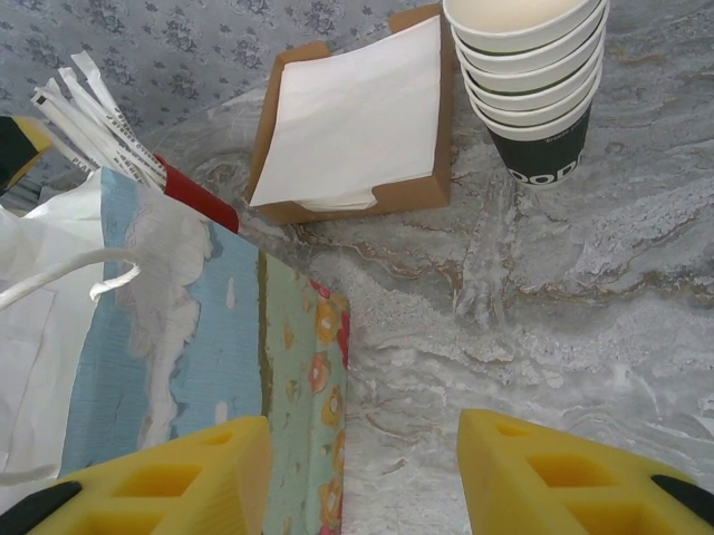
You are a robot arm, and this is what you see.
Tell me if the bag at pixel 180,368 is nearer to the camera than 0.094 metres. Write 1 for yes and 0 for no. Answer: 0
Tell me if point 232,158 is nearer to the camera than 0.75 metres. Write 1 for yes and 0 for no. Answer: 1
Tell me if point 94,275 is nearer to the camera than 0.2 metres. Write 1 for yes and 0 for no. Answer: 0
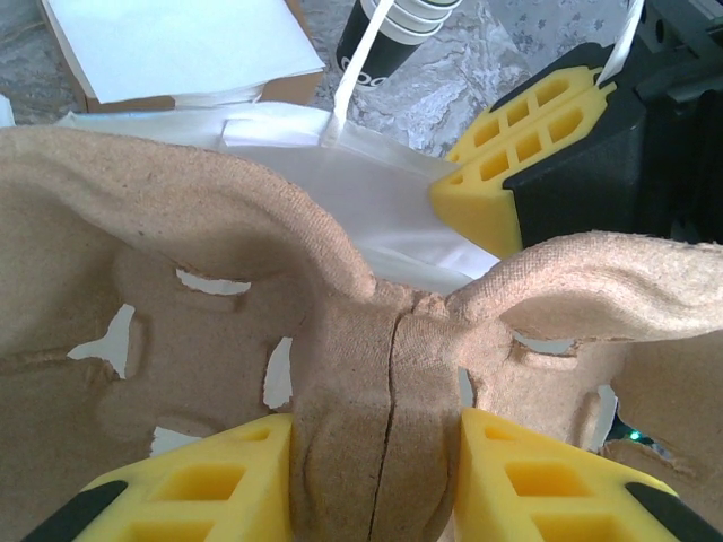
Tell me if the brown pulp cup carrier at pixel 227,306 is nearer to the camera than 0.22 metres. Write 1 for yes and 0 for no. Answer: 1
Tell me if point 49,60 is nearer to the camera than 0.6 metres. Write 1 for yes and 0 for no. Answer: 1
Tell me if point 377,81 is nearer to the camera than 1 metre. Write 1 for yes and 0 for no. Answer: 1
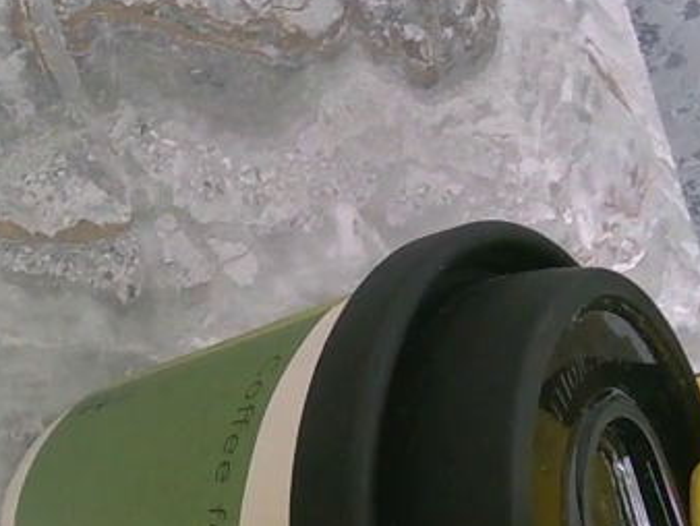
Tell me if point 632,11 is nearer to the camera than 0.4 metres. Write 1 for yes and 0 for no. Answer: 0
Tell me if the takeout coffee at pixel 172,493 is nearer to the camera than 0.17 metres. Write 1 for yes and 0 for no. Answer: 1
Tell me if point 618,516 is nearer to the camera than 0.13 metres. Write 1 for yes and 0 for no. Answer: 1
